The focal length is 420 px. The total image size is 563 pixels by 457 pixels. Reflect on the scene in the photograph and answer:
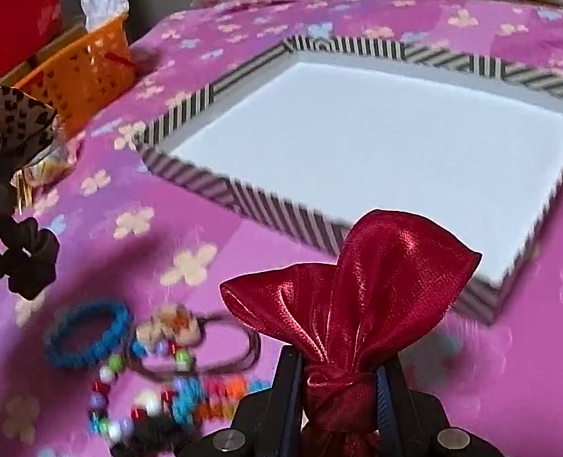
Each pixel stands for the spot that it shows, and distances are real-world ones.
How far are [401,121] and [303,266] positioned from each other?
0.244 meters

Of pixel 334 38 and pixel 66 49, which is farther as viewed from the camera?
pixel 66 49

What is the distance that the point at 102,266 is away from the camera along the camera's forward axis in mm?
307

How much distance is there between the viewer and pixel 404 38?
1.570 feet

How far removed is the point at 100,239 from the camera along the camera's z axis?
33.5 centimetres

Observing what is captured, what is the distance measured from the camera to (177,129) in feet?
1.284

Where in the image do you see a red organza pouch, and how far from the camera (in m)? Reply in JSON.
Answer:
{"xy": [361, 302], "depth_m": 0.109}

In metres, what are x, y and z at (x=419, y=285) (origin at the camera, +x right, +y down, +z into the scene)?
(0.036, 0.015, 0.105)

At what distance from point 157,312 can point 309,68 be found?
0.325 m

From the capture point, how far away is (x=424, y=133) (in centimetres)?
30.8

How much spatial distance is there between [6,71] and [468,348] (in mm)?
627

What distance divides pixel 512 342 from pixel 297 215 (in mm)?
133

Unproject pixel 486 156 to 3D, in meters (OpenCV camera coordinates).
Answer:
(0.145, -0.054, 0.272)

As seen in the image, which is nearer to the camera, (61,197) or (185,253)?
(185,253)

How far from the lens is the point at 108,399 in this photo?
0.217 meters

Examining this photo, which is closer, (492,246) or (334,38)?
(492,246)

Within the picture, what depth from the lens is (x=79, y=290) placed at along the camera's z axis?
0.295 metres

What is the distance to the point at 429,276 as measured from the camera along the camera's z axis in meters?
0.106
